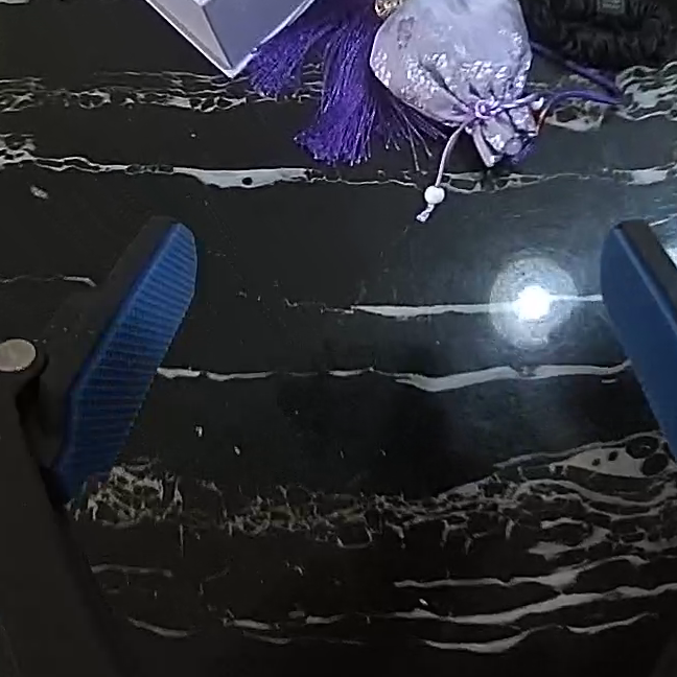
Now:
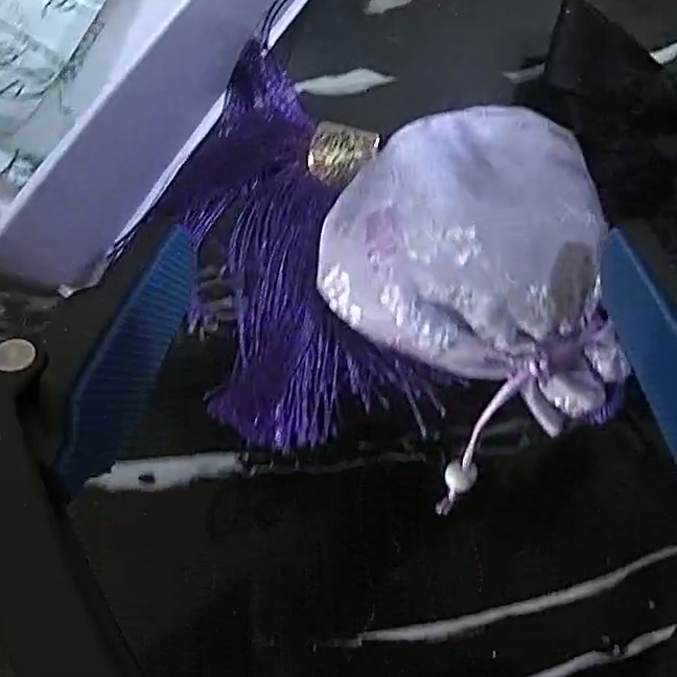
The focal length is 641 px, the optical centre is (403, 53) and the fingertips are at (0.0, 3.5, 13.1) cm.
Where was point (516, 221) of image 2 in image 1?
[476, 28]
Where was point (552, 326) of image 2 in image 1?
[489, 87]
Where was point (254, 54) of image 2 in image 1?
out of view
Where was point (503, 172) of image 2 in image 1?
[472, 7]
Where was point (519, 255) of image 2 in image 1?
[475, 50]
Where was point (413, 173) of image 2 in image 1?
[424, 2]
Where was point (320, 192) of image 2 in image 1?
[377, 21]
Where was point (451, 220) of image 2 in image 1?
[441, 25]
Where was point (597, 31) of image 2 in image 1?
out of view
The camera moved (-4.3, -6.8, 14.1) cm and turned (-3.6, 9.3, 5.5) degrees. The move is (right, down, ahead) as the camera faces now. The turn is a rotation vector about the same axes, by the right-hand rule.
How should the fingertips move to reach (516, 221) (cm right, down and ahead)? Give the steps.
In image 1: (476, 28)
Lens distortion: small
Without the rotation = (476, 28) rotated by (3.6, -9.3, -5.5) degrees = (367, -14)
Disparity in y = -14 − 221 = -235 px
Pixels from centre = -14 − 53 = -67 px
Depth = (focal length × move down − pixels from centre × move ahead) ÷ disparity = (641 × (-6.8) − (-67) × 14.1) ÷ (-235) = (-4358.8 − (-944.7)) ÷ (-235) = -3414.1 ÷ (-235) = 14.5 cm
Right of the camera ≈ 2.7 cm
Down from the camera ≈ 4.0 cm
From the fingertips = (right, down, depth) − fingertips = (2.7, 4.0, 14.5) − (0.0, 3.5, 13.1) = (2.7, 0.5, 1.4) cm
Between the fingers? maybe
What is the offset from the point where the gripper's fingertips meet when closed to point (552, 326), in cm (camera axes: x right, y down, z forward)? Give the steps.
In image 1: (489, 87)
Lens distortion: too large to triangulate
Estimated depth ≈ 13.6 cm
Right of the camera ≈ 3.4 cm
Down from the camera ≈ 6.3 cm
From the fingertips = (right, down, depth) − fingertips = (3.4, 6.3, 13.6) − (0.0, 3.5, 13.1) = (3.4, 2.8, 0.5) cm
Between the fingers? no
